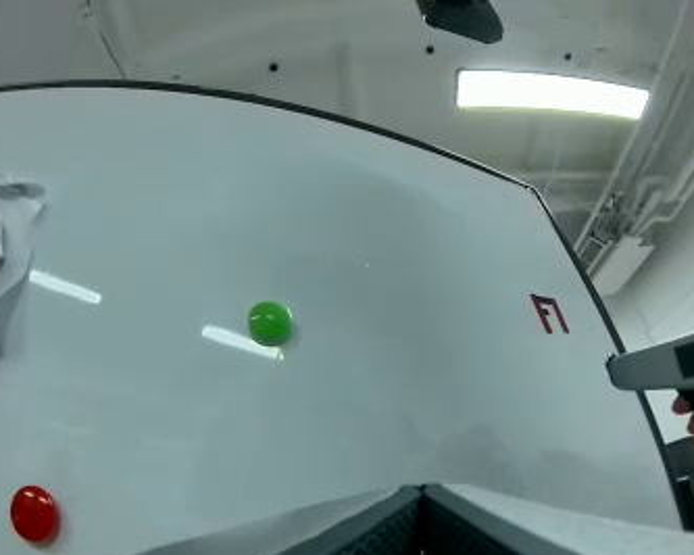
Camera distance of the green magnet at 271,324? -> 217 mm.
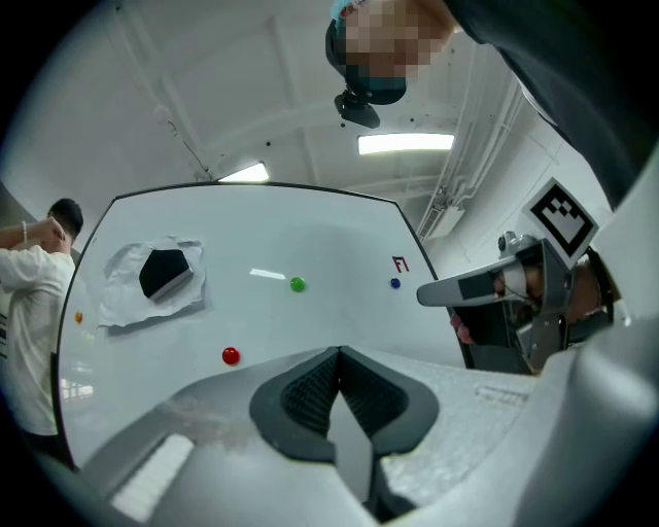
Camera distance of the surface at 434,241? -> 3903 mm.
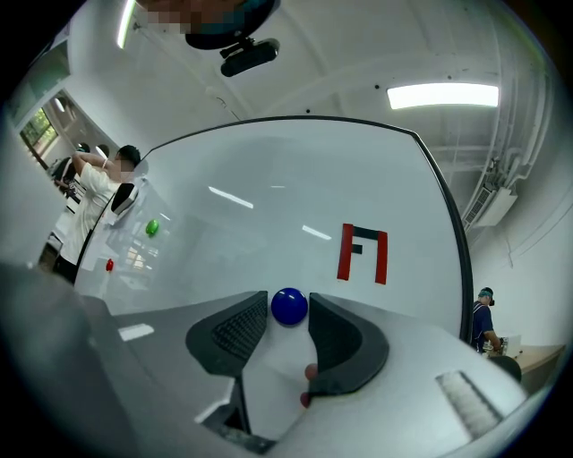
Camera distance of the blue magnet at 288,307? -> 100 mm.
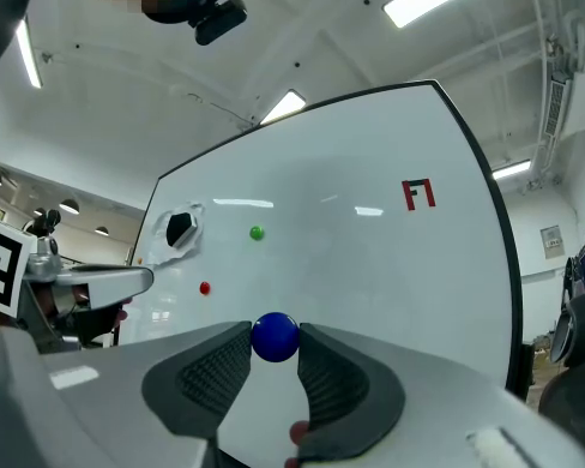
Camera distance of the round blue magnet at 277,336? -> 104 mm.
